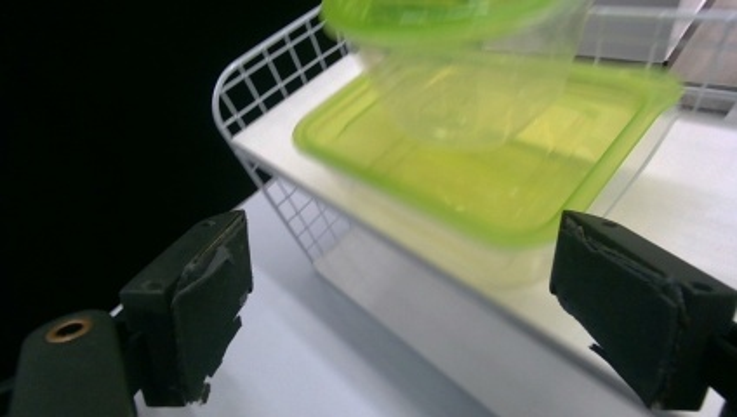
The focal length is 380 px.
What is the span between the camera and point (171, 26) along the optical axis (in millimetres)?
794

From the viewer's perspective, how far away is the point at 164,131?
2.876 feet

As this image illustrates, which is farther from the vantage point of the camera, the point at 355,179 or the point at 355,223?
the point at 355,223

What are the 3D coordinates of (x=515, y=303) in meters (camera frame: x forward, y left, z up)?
(0.158, -0.062, -0.040)

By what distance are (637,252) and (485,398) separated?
27.9 centimetres

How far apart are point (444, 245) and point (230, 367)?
0.330 metres

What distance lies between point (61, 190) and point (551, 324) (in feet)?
3.116

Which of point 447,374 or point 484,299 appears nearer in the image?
point 484,299

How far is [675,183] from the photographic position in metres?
0.175

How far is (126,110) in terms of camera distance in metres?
0.800

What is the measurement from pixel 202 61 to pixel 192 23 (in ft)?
0.268

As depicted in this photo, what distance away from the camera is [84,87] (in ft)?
2.406

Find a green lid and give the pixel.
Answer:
(487, 178)

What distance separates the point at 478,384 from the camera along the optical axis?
31.3cm

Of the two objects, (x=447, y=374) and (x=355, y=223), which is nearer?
(x=355, y=223)

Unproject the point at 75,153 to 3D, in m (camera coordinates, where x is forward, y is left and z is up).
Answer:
(0.768, 0.599, 0.111)

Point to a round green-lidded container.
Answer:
(451,18)

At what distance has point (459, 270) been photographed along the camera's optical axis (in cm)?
17.6

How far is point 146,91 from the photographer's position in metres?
0.813
